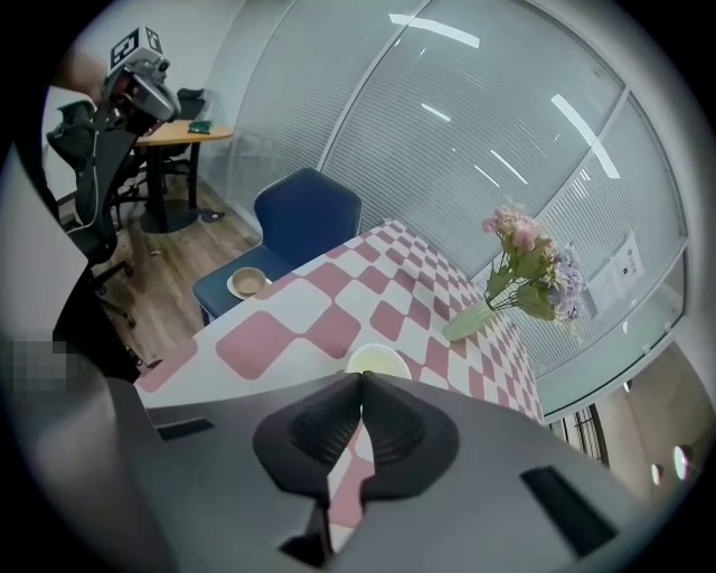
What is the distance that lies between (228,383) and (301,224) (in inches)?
24.46

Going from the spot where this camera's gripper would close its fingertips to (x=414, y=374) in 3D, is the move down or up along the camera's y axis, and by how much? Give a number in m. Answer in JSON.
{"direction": "down", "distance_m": 0.100}

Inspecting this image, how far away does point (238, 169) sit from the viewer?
1170 millimetres

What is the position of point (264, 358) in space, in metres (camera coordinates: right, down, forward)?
(-0.120, 0.086, 0.188)

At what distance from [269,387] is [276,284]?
15.9 cm

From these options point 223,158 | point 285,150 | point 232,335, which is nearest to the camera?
point 232,335

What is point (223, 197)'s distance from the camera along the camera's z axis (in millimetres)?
1423

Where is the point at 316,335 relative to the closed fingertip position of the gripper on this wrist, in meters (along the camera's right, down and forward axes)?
(-0.060, 0.015, 0.140)

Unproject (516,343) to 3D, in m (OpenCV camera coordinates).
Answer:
(0.808, 0.277, 0.687)

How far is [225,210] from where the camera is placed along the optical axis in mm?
1346

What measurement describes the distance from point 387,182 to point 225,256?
1246mm

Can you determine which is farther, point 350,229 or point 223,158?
point 223,158

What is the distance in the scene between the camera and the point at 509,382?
1.392 ft

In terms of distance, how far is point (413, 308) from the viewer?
41.5 centimetres

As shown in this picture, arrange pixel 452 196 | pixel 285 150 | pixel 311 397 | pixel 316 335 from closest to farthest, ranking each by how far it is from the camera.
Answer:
pixel 311 397, pixel 316 335, pixel 452 196, pixel 285 150

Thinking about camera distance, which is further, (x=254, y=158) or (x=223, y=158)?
(x=223, y=158)

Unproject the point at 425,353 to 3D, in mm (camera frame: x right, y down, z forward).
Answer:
(135, 133, 334)

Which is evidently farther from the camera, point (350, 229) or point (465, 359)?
point (350, 229)

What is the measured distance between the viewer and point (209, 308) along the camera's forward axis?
1.512 ft

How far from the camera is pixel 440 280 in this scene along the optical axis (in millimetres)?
628

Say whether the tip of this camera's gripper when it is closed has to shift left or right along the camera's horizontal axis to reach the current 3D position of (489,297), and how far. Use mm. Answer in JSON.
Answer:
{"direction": "right", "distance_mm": 290}

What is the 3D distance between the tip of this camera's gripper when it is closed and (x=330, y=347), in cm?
14.8

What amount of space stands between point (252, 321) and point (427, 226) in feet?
2.99

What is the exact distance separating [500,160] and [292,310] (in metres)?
1.04

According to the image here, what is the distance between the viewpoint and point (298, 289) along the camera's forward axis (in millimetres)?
284

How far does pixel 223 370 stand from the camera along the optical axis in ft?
0.50

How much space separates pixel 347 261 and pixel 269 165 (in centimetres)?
127.2
